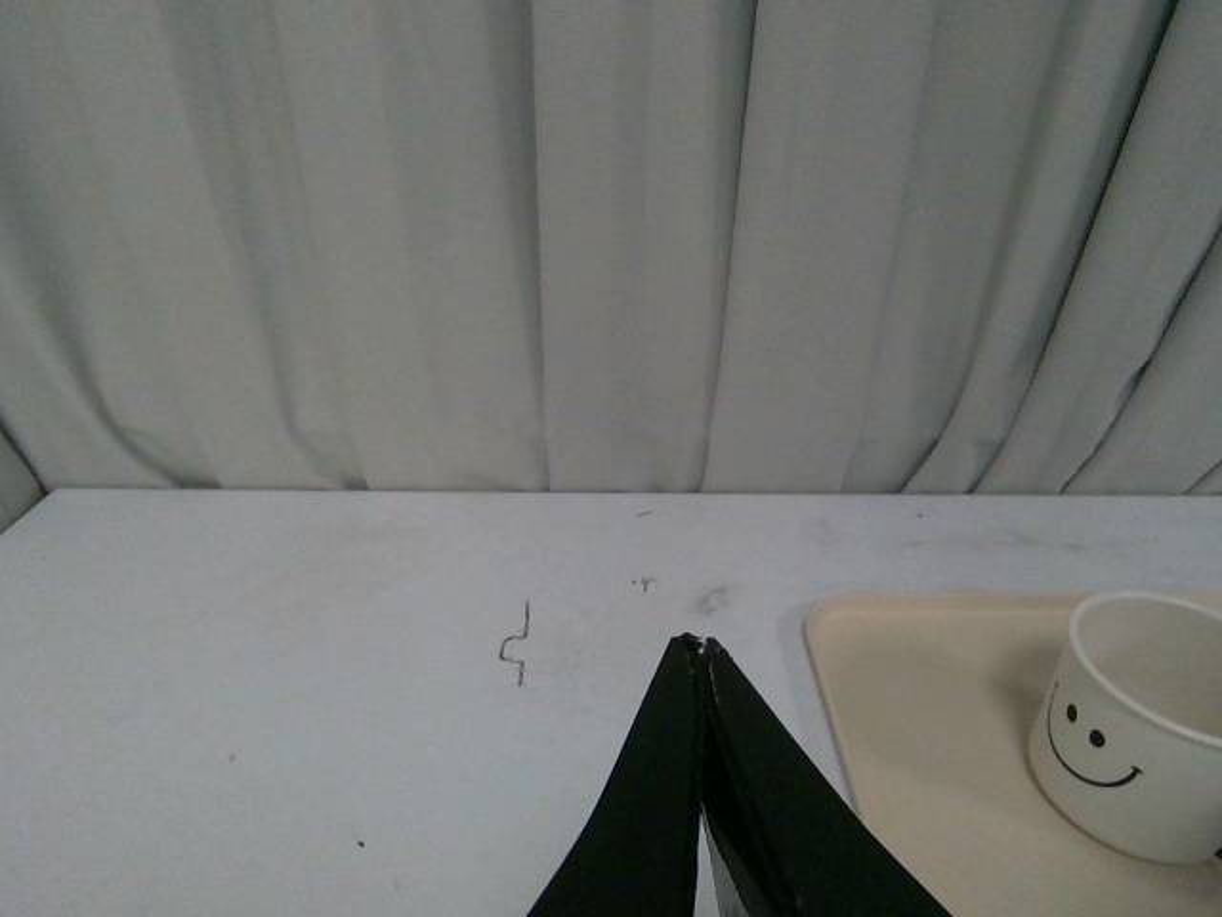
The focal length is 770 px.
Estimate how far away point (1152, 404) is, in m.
0.533
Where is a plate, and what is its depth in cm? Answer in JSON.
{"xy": [917, 707], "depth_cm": 41.5}
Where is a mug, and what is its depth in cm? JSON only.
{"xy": [1138, 734], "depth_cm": 30.7}
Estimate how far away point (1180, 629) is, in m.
0.361
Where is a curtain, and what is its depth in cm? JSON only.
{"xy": [571, 228], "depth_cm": 45.7}
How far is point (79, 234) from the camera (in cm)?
47.0
